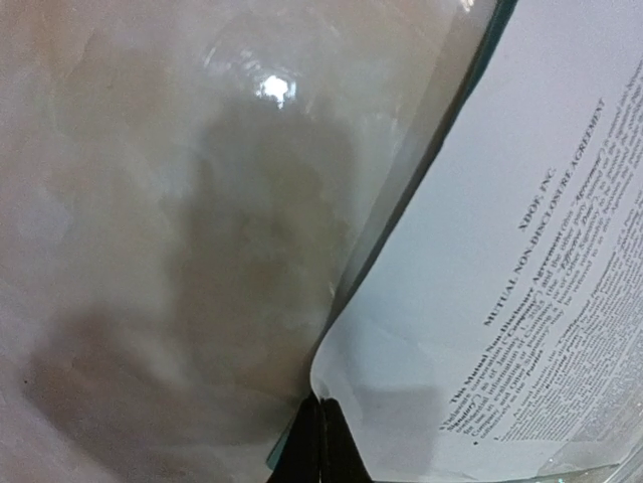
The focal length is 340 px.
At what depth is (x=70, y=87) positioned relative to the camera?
6.3 centimetres

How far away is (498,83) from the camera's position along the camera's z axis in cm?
7.1

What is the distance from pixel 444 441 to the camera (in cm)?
10.5

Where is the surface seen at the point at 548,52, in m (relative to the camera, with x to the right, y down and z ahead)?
(0.062, -0.050, 0.069)

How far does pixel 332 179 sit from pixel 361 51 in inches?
1.22

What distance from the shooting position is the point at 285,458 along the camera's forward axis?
0.063m

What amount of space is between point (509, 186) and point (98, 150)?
10.2 cm

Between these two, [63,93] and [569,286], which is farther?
[569,286]

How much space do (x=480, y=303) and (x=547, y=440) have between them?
10.3cm

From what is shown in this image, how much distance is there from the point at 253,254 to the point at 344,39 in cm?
5.4

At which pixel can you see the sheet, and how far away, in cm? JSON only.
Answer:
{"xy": [522, 303], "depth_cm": 8.9}

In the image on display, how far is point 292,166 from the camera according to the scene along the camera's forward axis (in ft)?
0.249

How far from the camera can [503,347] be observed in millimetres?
93

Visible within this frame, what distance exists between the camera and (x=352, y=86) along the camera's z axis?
0.237 ft

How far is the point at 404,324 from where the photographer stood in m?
0.087

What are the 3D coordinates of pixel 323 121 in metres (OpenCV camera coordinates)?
(0.001, -0.026, 0.074)
